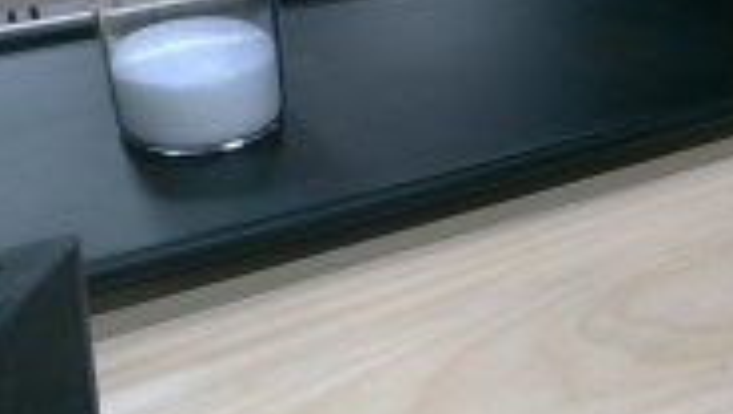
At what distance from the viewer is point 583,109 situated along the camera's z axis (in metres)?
0.296

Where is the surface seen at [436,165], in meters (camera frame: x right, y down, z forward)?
(0.022, -0.013, 0.264)

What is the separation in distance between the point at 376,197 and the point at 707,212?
100 mm

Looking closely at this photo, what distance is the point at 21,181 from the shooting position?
26.4cm

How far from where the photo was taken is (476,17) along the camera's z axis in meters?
0.381

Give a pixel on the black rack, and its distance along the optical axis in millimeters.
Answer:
(539,73), 323 millimeters

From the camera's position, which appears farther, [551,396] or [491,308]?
[491,308]

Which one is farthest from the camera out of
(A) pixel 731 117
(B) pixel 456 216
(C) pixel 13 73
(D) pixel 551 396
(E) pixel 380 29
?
(E) pixel 380 29

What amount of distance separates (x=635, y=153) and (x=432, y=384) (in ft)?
0.436

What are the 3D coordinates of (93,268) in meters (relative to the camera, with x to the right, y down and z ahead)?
(-0.066, 0.015, 0.212)

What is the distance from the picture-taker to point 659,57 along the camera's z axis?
33.4 cm

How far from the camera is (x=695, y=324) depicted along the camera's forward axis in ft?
0.684

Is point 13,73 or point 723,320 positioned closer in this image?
point 723,320

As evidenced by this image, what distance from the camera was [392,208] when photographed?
0.785ft

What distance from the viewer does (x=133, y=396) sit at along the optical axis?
194 mm

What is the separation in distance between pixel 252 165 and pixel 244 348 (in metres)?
0.077

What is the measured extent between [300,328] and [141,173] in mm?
86

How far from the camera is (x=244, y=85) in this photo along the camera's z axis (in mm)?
269
